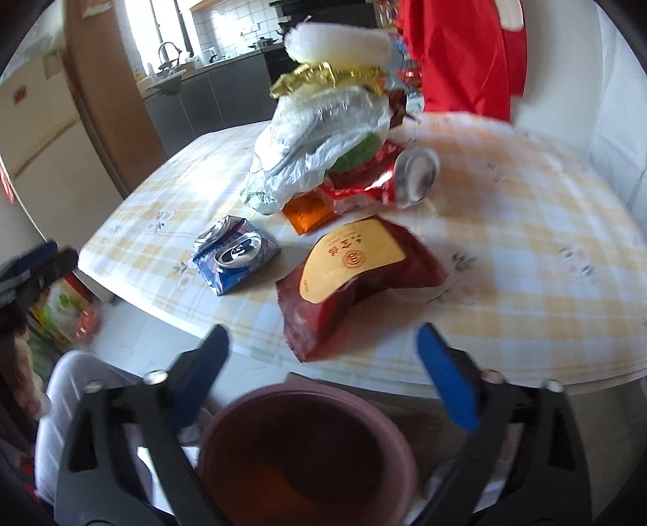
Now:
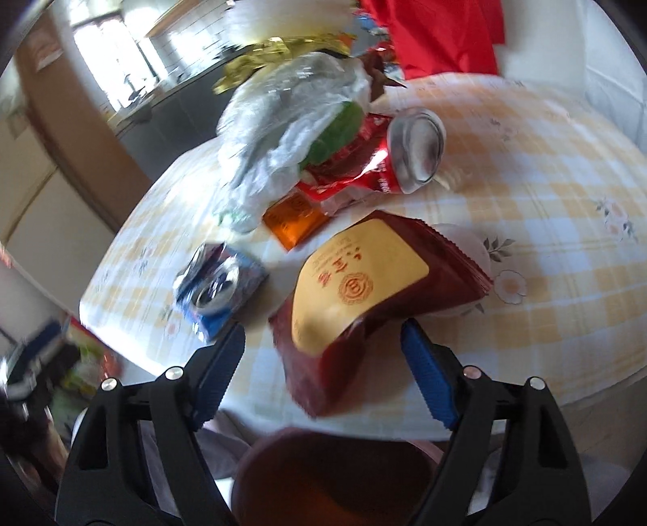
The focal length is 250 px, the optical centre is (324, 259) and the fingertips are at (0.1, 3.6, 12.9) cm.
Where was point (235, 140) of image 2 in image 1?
[280, 140]
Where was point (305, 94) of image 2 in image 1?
[340, 118]
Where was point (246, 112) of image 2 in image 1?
[293, 121]
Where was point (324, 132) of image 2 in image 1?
[349, 151]
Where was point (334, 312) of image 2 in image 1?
[337, 272]
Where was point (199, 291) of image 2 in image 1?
[222, 251]
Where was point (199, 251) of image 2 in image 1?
[224, 221]
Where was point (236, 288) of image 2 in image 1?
[258, 253]
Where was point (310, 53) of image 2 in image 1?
[352, 87]
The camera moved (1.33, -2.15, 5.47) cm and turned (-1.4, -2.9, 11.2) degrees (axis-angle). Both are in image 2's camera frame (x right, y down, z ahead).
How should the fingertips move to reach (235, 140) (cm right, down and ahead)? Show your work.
Same point in image 1: (280, 140)
Lens distortion: too large to triangulate
Estimated depth ≈ 16.4 cm
Right of the camera ≈ -6.7 cm
Down from the camera ≈ -8.9 cm
From the fingertips = (right, down, depth) - fingertips = (-6.7, -8.9, 16.4) - (0.1, 3.6, 12.9) = (-6.8, -12.5, 3.5) cm
Between the fingers? no
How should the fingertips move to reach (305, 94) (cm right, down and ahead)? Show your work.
Same point in image 1: (340, 118)
Lens distortion: too large to triangulate
Estimated depth ≈ 14.4 cm
Right of the camera ≈ -1.3 cm
Down from the camera ≈ -11.3 cm
From the fingertips = (right, down, depth) - fingertips = (-1.3, -11.3, 14.4) - (0.1, 3.6, 12.9) = (-1.4, -14.9, 1.5) cm
Between the fingers? no
